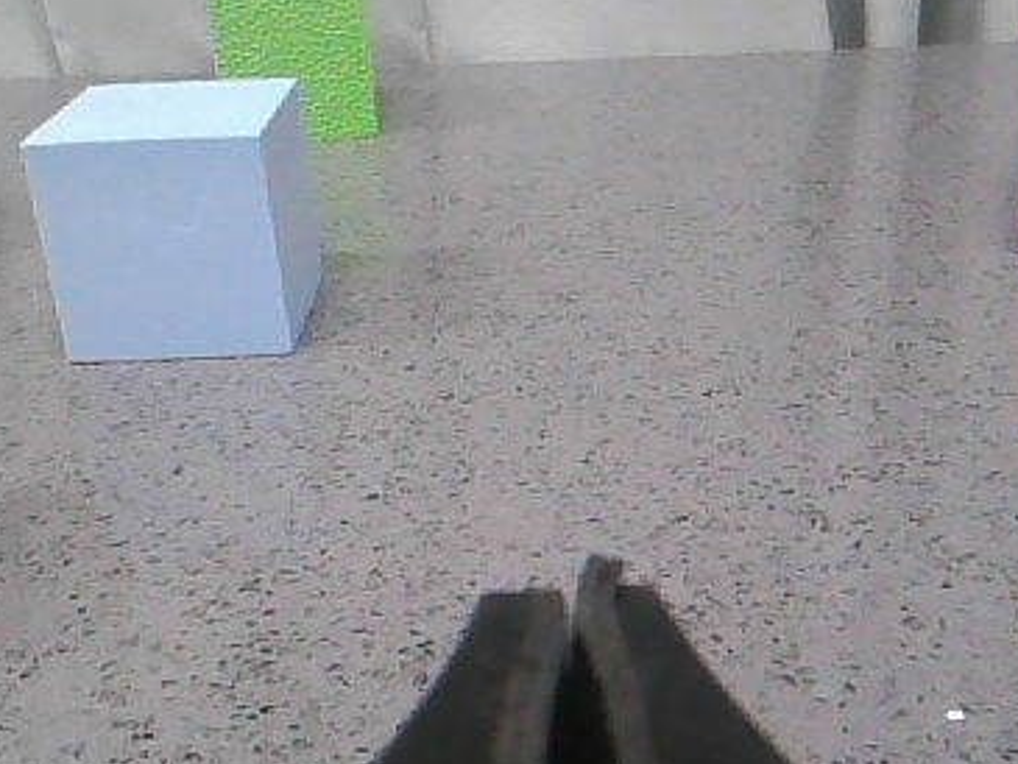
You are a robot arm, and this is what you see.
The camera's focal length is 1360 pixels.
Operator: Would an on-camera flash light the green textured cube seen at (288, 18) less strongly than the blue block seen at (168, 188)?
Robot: yes
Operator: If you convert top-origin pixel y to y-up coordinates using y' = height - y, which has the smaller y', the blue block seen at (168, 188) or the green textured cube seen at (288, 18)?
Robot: the blue block
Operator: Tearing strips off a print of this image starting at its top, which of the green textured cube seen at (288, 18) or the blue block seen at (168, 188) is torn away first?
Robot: the green textured cube
